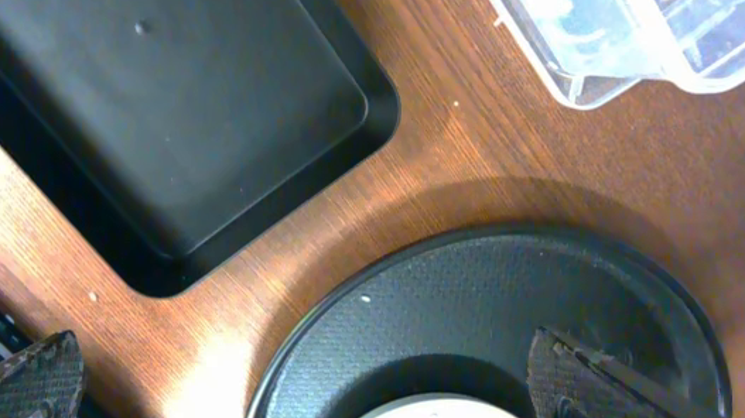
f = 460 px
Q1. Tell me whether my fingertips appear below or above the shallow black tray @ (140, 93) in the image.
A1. Below

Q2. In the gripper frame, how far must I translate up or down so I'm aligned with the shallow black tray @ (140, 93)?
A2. 0.3 centimeters up

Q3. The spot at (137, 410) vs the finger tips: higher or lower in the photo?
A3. Lower

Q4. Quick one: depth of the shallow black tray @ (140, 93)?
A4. 28.1 centimeters

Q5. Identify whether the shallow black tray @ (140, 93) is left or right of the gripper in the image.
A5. Left

